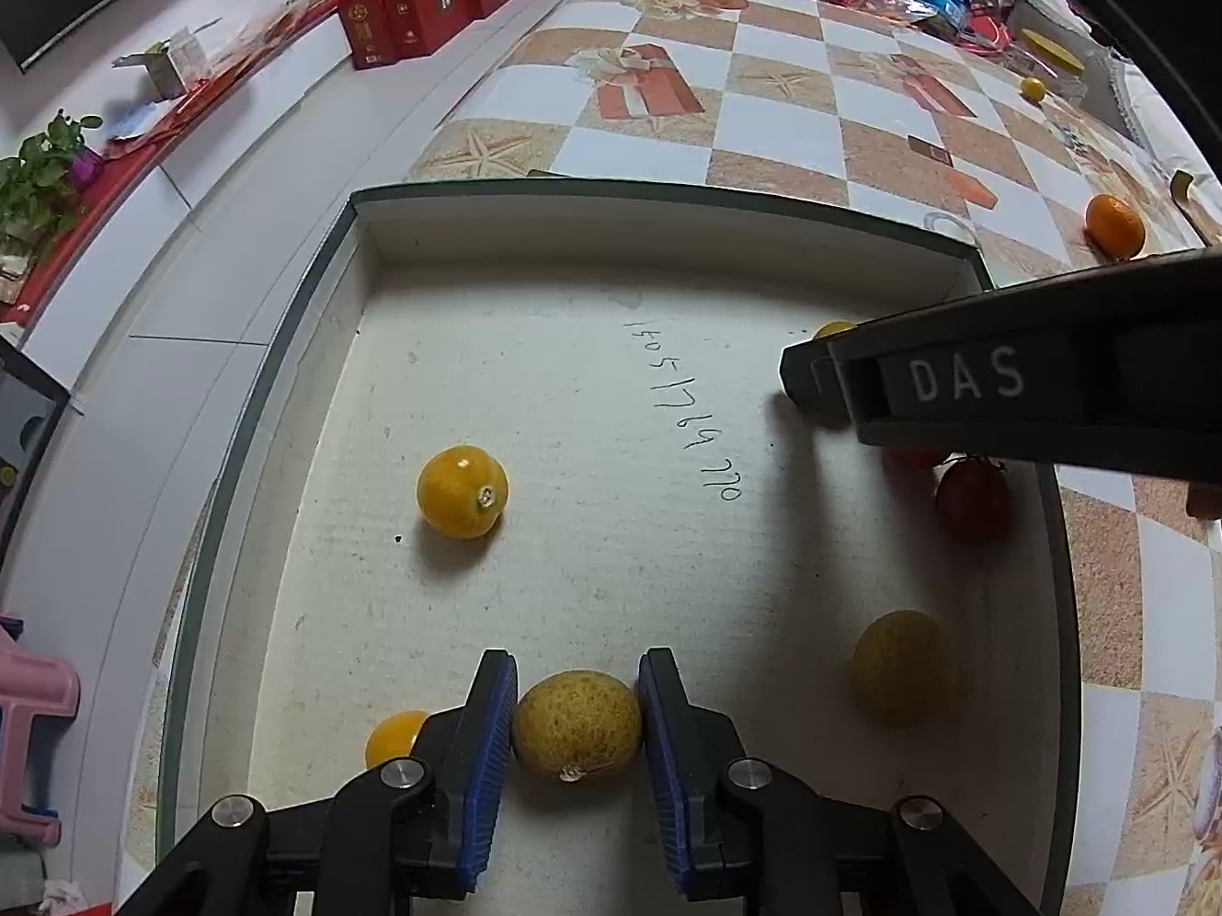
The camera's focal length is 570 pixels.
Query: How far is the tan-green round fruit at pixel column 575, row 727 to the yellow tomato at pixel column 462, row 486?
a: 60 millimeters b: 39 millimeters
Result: a
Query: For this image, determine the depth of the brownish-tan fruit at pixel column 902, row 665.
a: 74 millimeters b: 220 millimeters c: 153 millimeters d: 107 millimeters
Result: d
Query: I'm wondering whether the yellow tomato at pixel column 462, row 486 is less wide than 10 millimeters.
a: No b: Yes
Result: a
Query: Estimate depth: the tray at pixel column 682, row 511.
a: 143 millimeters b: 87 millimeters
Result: a
